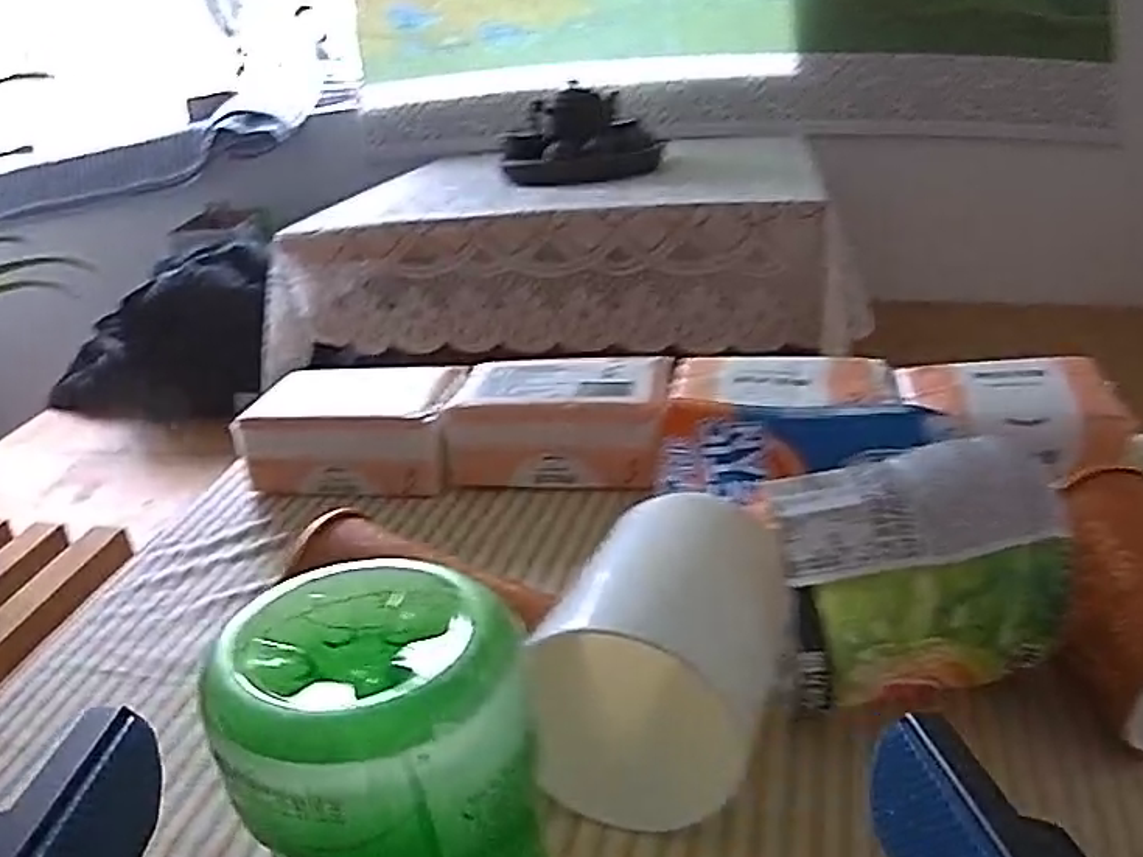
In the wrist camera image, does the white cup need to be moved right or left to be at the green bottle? Left
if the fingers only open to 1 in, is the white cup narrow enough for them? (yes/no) No
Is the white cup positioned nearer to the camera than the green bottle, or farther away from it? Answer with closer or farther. Farther
